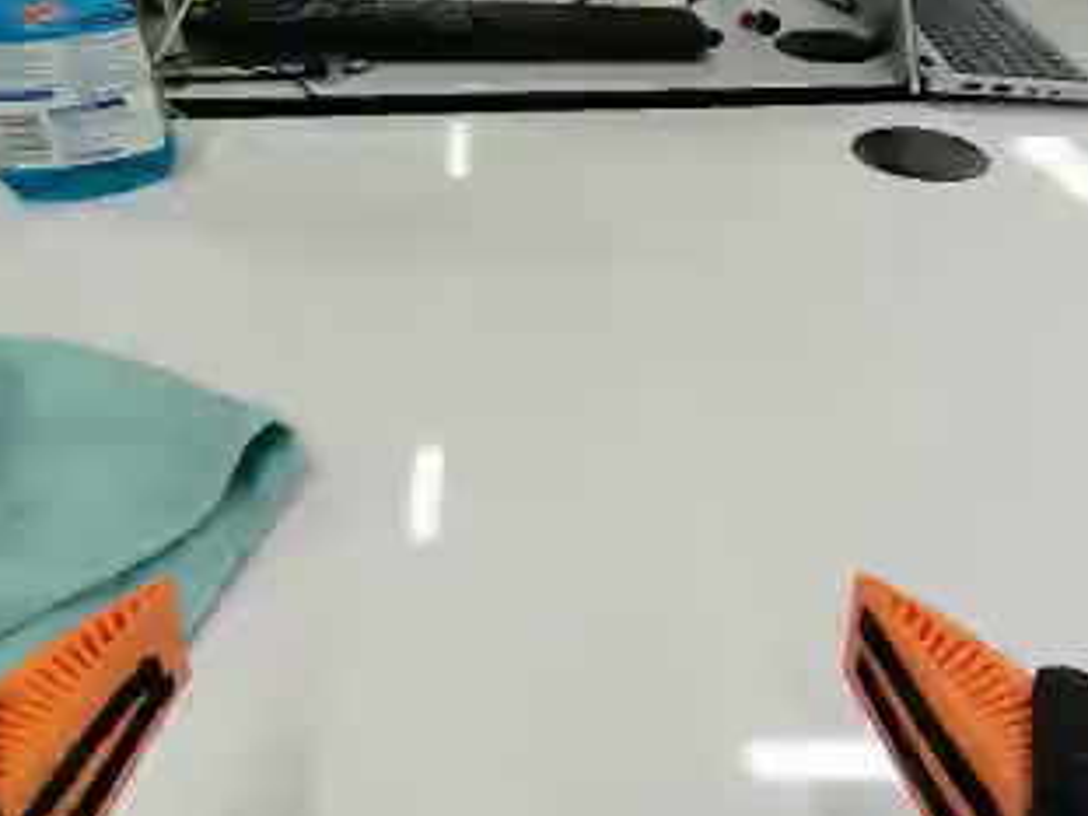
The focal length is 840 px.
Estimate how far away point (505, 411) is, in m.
0.369
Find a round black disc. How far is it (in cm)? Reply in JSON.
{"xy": [921, 152], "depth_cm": 58.4}
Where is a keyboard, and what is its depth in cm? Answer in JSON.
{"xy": [456, 33], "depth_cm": 69.6}
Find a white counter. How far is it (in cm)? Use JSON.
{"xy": [575, 393], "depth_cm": 37.9}
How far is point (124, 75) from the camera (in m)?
0.503
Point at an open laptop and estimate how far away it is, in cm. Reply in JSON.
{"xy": [995, 40], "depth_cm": 71.2}
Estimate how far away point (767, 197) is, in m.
0.535
